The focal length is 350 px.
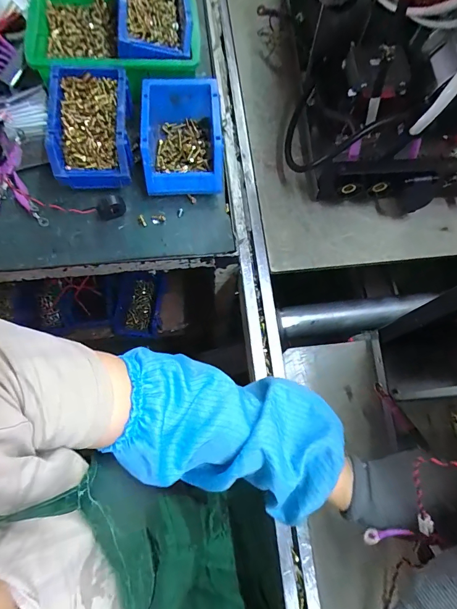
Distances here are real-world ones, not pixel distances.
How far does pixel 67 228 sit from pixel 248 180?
28.7 cm

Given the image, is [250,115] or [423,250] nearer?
[423,250]

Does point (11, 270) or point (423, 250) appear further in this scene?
point (423, 250)

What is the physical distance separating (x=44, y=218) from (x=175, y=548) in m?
0.479

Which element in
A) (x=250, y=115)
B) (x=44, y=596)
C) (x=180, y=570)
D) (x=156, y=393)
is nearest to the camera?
(x=44, y=596)

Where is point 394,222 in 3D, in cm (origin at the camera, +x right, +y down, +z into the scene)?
(26.0, -12.8, 53.9)

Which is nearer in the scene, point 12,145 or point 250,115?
point 12,145

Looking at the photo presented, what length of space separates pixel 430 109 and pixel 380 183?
106mm

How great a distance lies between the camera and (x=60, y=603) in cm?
20.1

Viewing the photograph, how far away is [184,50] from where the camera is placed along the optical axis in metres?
0.506

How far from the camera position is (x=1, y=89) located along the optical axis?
0.526 meters

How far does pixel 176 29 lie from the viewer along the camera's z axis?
54.6cm

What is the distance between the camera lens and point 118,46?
52.2 cm

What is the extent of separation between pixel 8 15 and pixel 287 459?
0.770 meters

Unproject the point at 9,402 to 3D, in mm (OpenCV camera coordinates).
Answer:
(-124, 56, 196)

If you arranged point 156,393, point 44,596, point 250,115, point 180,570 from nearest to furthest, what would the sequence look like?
point 44,596 → point 156,393 → point 180,570 → point 250,115

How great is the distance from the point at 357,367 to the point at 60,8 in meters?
0.701

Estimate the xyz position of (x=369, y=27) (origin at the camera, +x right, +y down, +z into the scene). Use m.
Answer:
(0.204, -0.400, 0.499)

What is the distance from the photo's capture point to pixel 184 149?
52.6 cm

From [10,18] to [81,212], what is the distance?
1.192 feet

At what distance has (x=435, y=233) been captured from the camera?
1.752ft

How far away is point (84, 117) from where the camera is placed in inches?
19.22

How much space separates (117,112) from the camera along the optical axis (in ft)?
1.587
